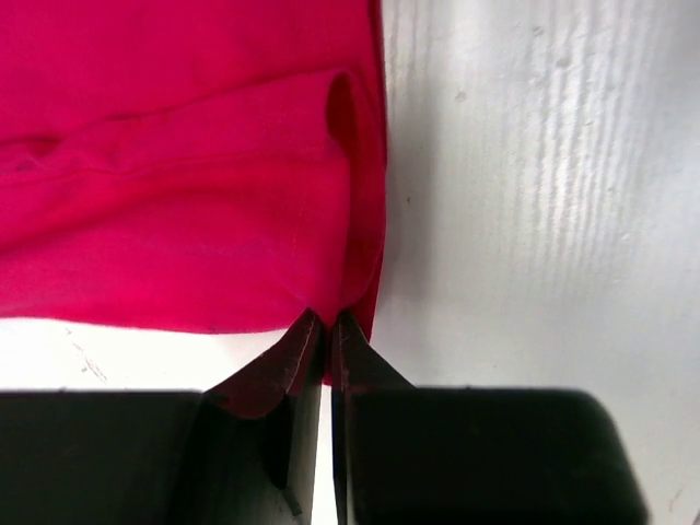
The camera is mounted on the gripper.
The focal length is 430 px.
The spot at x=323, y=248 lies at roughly 14.6 centimeters from the camera.
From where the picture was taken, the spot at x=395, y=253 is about 15.1 centimeters away.
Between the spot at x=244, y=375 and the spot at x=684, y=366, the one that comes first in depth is the spot at x=244, y=375.
